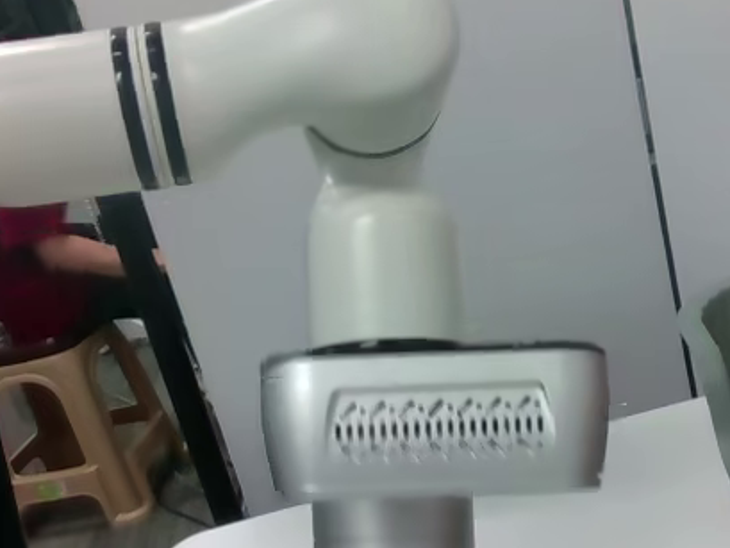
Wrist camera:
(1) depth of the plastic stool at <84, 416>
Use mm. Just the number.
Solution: 2379
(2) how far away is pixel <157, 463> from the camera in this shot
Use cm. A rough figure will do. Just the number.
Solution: 257
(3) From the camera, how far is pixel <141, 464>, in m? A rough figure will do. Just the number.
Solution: 2.49
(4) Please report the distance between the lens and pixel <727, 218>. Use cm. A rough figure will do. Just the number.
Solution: 84
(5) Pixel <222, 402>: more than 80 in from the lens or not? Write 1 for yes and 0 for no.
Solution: 0
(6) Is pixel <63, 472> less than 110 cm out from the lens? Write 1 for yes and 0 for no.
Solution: 0
